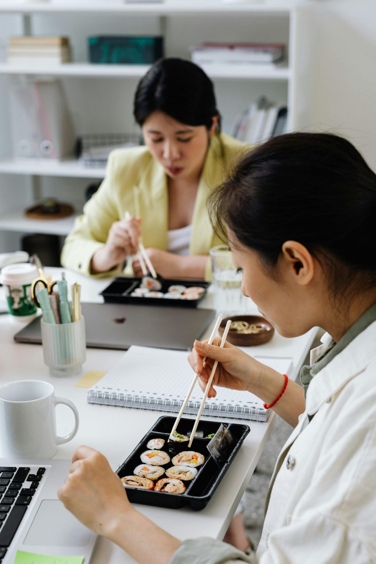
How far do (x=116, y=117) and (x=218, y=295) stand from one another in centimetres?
194

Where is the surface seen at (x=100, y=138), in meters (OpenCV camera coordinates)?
(-0.44, -0.72, 3.23)

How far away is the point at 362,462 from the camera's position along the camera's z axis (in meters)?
0.63

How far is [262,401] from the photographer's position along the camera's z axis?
1105 millimetres

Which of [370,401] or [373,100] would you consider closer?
[370,401]

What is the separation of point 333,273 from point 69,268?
131cm

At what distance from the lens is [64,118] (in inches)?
122

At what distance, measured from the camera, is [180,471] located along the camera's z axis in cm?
90

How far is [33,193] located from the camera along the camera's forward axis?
3.44 m

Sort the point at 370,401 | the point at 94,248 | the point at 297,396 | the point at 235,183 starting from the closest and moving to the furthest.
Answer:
1. the point at 370,401
2. the point at 235,183
3. the point at 297,396
4. the point at 94,248

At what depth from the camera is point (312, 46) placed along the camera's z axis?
276cm

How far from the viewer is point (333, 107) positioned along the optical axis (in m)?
2.88

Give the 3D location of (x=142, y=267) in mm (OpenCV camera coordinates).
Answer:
(-126, -41, 1792)

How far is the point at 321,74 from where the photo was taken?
2.86 m

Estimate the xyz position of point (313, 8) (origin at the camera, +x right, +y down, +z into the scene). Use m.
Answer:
(0.53, -1.16, 2.73)

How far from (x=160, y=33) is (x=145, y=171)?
3.89ft

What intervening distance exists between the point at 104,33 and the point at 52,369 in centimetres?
235

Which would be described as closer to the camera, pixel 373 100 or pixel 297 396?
pixel 297 396

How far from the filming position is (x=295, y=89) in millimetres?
2524

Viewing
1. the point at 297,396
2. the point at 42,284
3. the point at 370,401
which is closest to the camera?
the point at 370,401

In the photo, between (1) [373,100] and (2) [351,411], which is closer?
(2) [351,411]

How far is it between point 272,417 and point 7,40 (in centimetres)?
266

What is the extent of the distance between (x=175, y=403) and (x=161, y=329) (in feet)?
1.18
